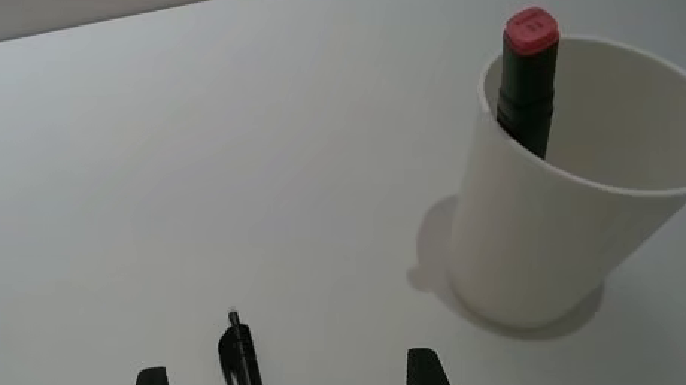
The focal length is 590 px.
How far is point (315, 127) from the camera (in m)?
0.367
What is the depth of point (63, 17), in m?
0.430
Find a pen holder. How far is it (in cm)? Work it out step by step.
Pixel: (643, 136)
Edge pixels: (450, 255), (671, 65)
Size in pixels = √((671 - 450)² + (255 - 65)²) = 291 px
Physical size ≈ 11.9 cm
Distance = focal length × physical size / size in pixels = 590 × 11.9 / 291 = 24.1 cm
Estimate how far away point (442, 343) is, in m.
0.275
